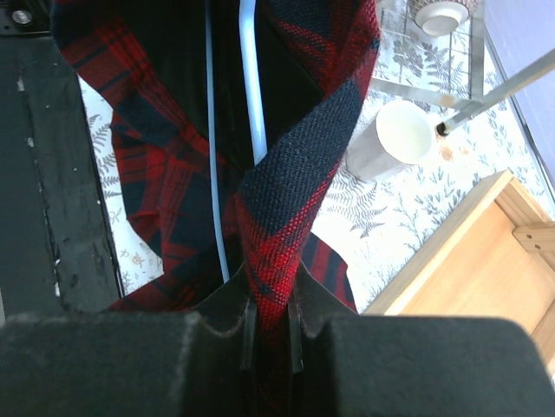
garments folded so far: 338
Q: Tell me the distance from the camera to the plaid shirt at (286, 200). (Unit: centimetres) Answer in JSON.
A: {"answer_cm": 8.1}
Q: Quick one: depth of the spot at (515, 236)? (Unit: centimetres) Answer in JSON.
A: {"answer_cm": 55.3}
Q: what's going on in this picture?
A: a dark gripper is holding up a red and navy plaid cloth item over a white surface with a leafy print, with a white cup, a patterned cup, a metal rack and a wooden tray nearby.
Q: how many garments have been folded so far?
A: 338 garments have been folded so far.
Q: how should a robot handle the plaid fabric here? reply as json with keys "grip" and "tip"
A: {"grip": "pinch a fold of the cloth firmly between the fingers", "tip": "lift slowly and keep it clear of the cups so nothing gets knocked over"}
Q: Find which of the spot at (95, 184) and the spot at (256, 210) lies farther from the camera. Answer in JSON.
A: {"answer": "spot at (95, 184)"}
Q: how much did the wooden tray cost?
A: can't tell from the photo
